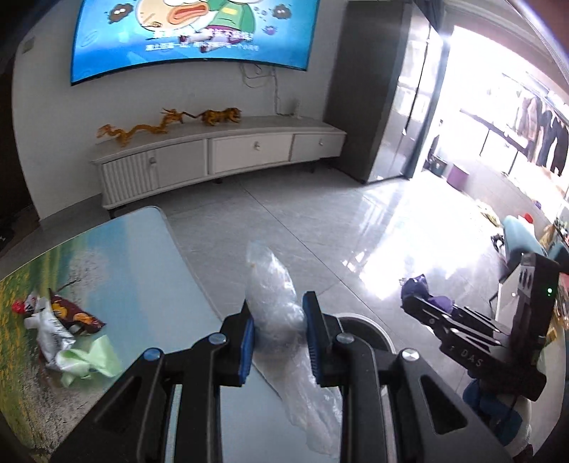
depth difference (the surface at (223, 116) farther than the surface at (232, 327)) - 105.0 cm
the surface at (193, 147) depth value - 101.0 cm
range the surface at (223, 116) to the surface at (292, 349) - 135.8 cm
